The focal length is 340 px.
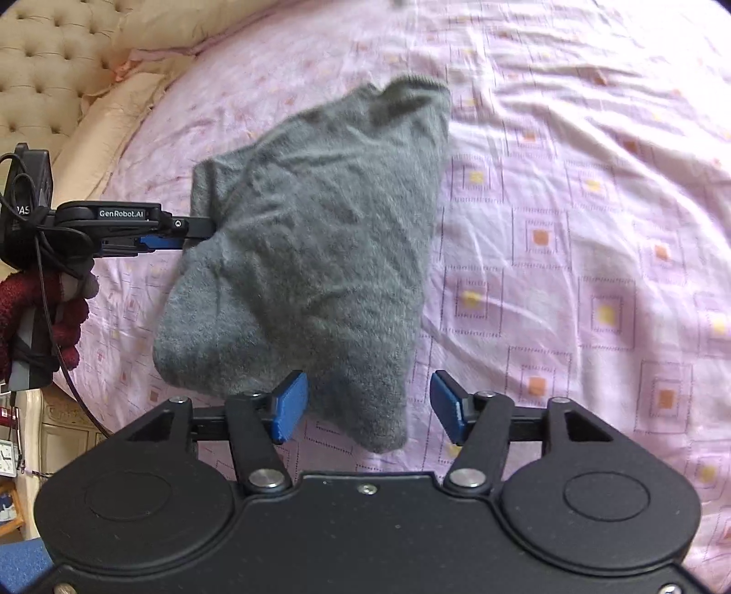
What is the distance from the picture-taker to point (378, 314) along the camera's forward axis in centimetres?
16.3

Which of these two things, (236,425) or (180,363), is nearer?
(236,425)

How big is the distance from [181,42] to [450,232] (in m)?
0.783

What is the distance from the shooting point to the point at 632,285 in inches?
5.70

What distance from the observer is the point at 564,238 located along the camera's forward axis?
0.169 meters

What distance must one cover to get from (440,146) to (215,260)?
17.0 cm

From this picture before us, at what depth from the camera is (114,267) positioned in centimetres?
37.5

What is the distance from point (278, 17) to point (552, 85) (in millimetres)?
566

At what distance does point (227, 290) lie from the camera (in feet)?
0.687

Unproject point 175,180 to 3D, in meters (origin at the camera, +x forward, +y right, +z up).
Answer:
(0.373, -0.252, 0.156)

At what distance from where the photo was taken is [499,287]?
0.177 m

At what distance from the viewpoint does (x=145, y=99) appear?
548 millimetres

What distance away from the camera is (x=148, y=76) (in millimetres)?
554

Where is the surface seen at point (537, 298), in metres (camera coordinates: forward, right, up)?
(0.166, 0.089, 0.001)

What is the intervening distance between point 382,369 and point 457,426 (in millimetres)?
70

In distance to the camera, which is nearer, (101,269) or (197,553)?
(197,553)

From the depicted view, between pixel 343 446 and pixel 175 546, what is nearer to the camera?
pixel 175 546

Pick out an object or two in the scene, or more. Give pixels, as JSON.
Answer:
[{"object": "red glove", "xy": [21, 294]}, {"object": "cream tufted headboard", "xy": [46, 59]}]
